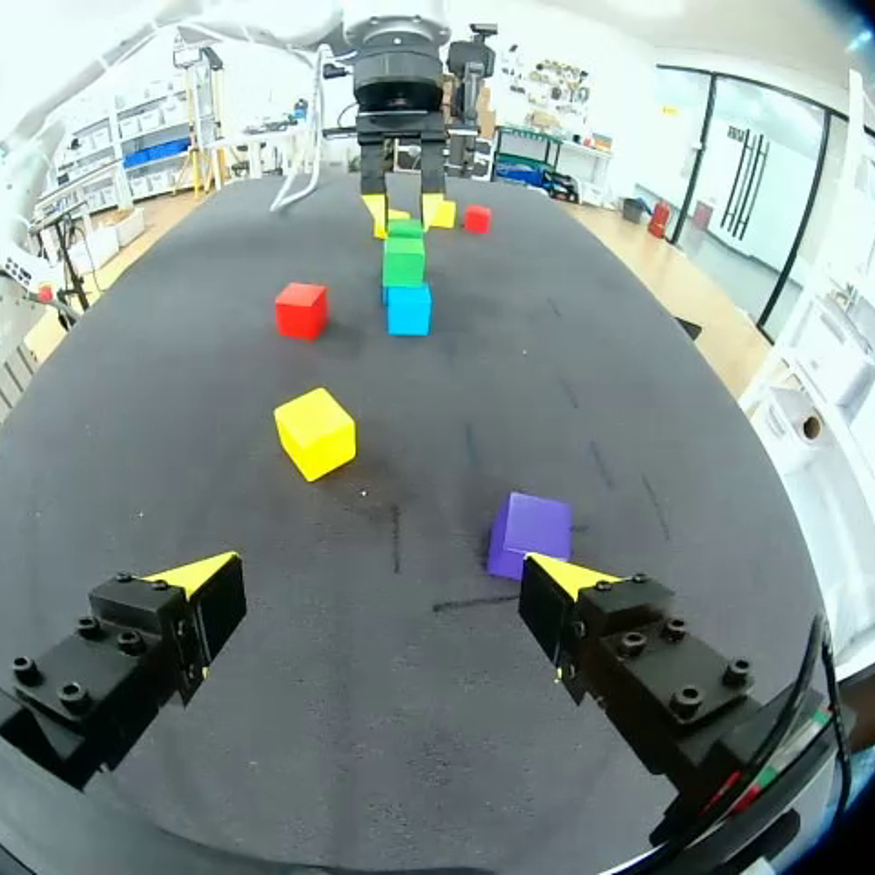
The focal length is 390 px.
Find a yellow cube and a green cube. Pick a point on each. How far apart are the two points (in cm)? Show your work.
Yellow cube: at (318, 432), depth ≈ 18.0 cm
Green cube: at (403, 250), depth ≈ 26.3 cm
Difference across the image ≈ 13.9 cm
Depth difference = 26.3 - 18.0 = 8.3 cm
Total distance = √(difference across the image² + depth difference²) = √(13.9² + 8.3²) = 16.2 cm
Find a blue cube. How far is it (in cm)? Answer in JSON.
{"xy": [411, 301], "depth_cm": 26.7}
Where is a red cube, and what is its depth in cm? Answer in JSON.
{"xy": [301, 305], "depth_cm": 25.8}
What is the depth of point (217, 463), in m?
0.202
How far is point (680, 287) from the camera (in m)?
2.164
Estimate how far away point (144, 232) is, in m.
2.369
